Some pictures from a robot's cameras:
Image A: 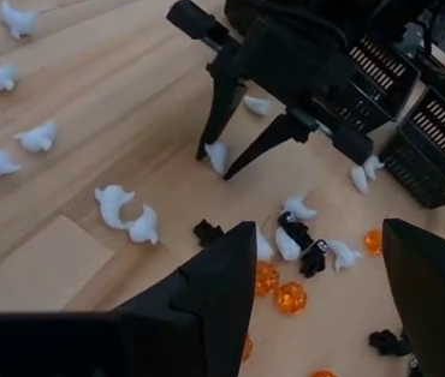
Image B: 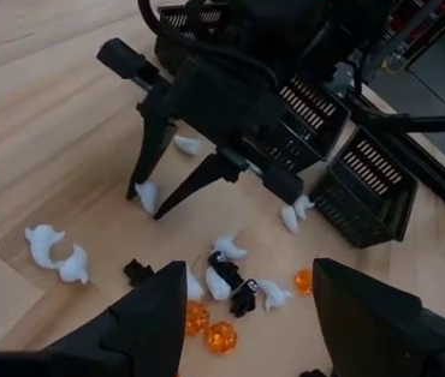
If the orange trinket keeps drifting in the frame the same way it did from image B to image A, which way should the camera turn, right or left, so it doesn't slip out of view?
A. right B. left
A

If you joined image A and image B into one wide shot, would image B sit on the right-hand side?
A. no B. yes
B

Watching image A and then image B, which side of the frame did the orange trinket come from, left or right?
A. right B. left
A

